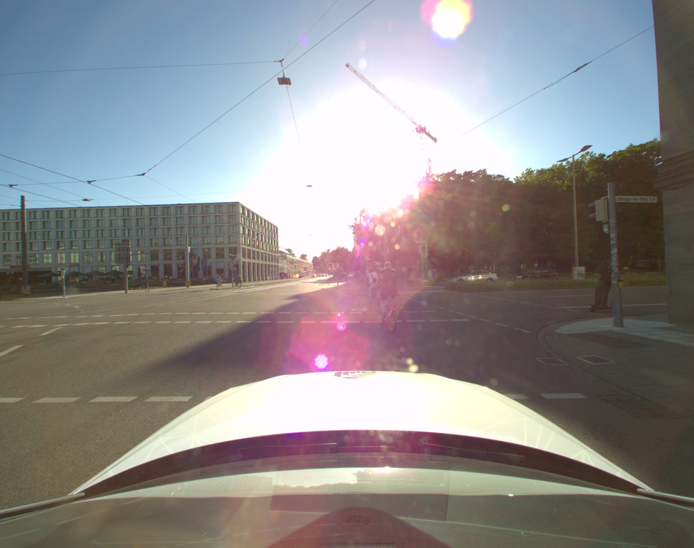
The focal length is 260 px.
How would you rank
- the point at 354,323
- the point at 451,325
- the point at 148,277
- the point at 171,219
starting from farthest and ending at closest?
the point at 171,219 → the point at 148,277 → the point at 354,323 → the point at 451,325

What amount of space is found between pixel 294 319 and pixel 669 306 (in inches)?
387

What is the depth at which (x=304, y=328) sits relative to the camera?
7.19 meters

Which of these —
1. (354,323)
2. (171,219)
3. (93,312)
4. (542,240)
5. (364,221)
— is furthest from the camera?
(171,219)

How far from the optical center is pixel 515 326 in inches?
274

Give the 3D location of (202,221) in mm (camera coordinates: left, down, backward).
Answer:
(42866, -14533, -74559)

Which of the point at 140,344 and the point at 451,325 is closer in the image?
the point at 140,344

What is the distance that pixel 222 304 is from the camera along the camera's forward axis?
43.6ft

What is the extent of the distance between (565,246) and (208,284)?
7041 centimetres

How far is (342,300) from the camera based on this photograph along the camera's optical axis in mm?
13839

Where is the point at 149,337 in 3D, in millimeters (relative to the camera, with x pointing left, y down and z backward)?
(4936, 1571, -6317)

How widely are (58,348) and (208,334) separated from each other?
2.77 m

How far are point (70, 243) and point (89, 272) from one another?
10.1 m

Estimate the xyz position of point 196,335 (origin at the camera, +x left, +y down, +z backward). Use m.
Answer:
(3.92, 1.56, -6.54)

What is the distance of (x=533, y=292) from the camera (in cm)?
1438

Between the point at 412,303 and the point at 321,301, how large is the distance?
15.8 ft

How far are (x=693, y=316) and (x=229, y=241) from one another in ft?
268

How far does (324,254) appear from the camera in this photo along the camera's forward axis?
232 ft

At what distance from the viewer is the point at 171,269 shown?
74.2m

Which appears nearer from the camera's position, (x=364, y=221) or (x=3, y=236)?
(x=364, y=221)

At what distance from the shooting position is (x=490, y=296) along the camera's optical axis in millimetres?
13516

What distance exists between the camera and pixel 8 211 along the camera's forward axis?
74549 mm

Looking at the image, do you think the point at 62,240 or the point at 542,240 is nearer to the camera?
the point at 542,240
